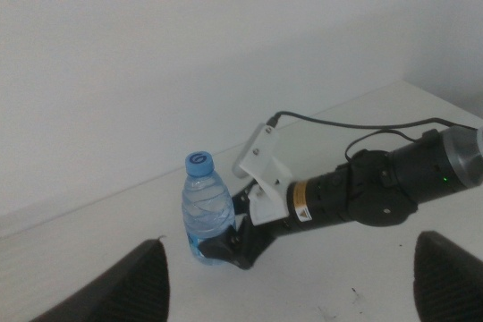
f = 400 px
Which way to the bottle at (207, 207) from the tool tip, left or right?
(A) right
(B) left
B
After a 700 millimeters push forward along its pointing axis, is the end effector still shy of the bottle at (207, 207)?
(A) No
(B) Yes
A
